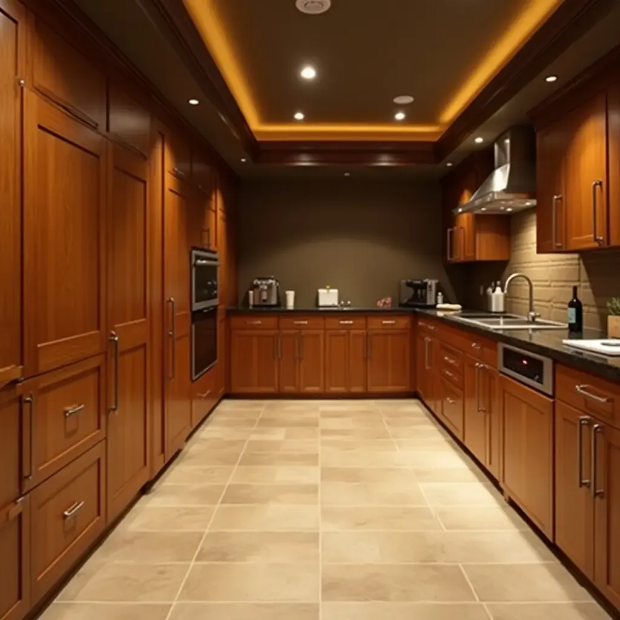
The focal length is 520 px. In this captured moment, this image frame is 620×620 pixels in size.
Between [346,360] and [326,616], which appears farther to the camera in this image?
[346,360]

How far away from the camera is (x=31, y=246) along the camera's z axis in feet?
5.66

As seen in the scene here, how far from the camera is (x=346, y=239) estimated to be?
5992mm

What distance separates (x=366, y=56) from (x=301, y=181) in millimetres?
2671

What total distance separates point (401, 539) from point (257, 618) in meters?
0.85

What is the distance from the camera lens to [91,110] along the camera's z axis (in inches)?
85.7

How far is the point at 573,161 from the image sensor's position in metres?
2.83

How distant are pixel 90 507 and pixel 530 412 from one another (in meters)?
2.02

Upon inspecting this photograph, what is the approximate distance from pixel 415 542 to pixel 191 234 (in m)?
2.56

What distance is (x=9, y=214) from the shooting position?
1615 millimetres

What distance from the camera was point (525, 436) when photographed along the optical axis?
2506 mm

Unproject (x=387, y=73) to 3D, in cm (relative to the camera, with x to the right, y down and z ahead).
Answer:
(53, -161, 354)

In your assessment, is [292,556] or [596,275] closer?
[292,556]

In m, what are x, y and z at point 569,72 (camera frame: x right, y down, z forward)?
(1.36, -1.24, 2.71)

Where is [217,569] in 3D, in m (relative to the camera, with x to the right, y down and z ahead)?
(-0.38, 1.08, 2.15)

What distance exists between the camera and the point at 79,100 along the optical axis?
2080mm

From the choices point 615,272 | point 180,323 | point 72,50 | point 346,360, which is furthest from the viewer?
point 346,360

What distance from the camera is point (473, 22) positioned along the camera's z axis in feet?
9.32

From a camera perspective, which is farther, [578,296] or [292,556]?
[578,296]

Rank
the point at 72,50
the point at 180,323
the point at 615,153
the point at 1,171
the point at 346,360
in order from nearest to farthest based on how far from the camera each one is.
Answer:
the point at 1,171
the point at 72,50
the point at 615,153
the point at 180,323
the point at 346,360

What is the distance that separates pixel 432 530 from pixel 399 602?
0.64 meters

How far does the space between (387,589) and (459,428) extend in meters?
1.88

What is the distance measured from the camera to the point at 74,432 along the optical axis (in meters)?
2.05
